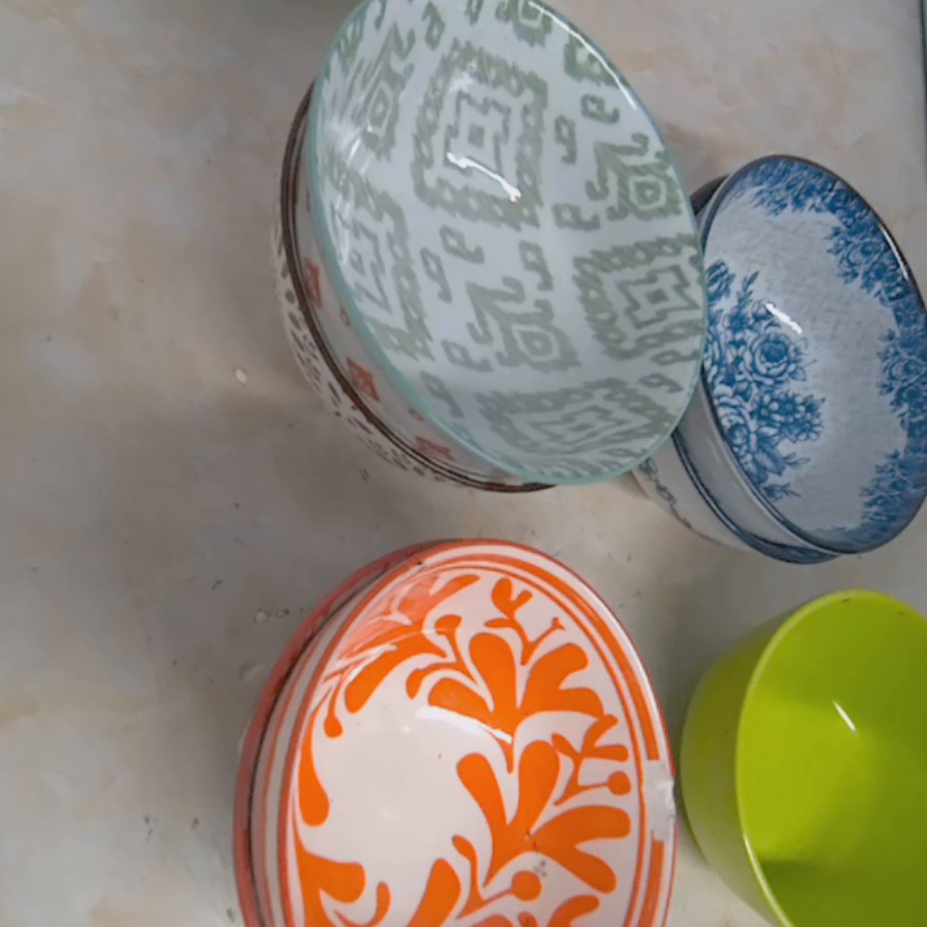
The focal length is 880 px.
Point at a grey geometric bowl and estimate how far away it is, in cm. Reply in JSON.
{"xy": [498, 219], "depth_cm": 25.4}
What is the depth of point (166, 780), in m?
0.224
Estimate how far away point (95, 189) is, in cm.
23.4
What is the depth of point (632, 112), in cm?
23.7
